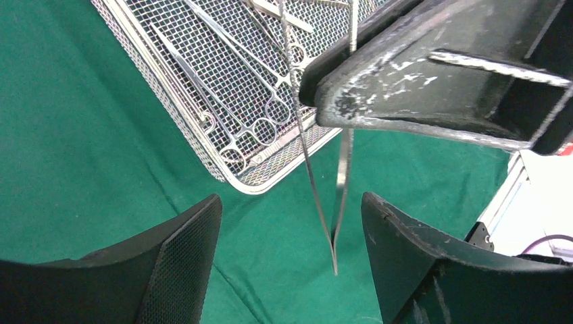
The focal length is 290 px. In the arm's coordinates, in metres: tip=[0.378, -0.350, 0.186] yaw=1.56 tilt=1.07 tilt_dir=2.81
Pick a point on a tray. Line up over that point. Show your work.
Tray: at (223, 172)
Spot straight below the gripper: (210, 198)
Offset right in the image ≈ -0.008 m (measured parallel to the ground, though from here the point appears right of the landing spot)
Offset up in the image ≈ 0.020 m
Image right, in the arm's axes = (cos(yaw), sin(yaw)) = (cos(1.56), sin(1.56)) = (0.011, 1.000)
Image up, in the arm's axes = (-sin(yaw), cos(yaw)) = (-1.000, 0.011)
Move = offset right * image right + offset up * image up = -0.008 * (0.011, 1.000) + 0.020 * (-1.000, 0.011) = (-0.020, -0.008) m
Goal = tip + move = (0.378, -0.350) + (-0.020, -0.008) = (0.358, -0.358) m
Length of the move = sqrt((-0.020)^2 + (-0.008)^2) = 0.022 m
Lined up before the move (within 0.02 m)? 0.022 >= 0.02, so no
